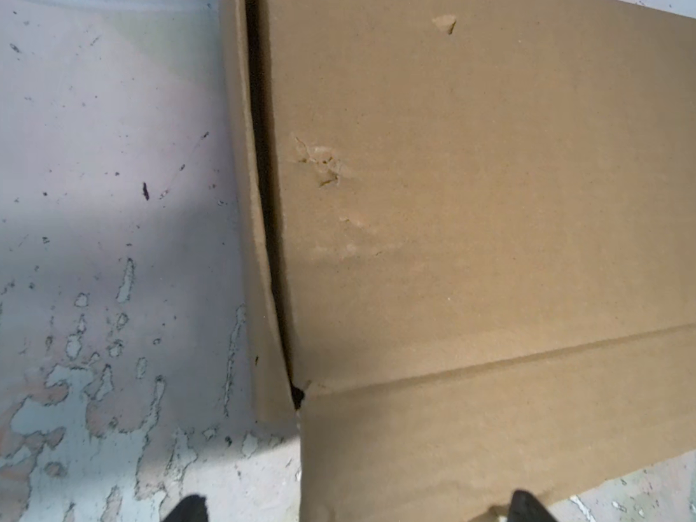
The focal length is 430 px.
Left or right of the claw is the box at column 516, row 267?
right

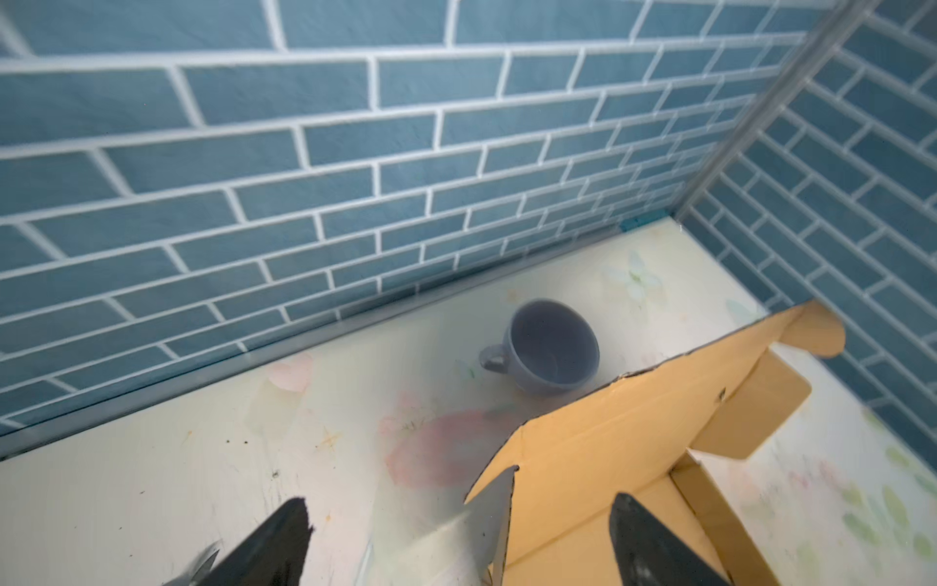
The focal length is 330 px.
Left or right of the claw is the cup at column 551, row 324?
right

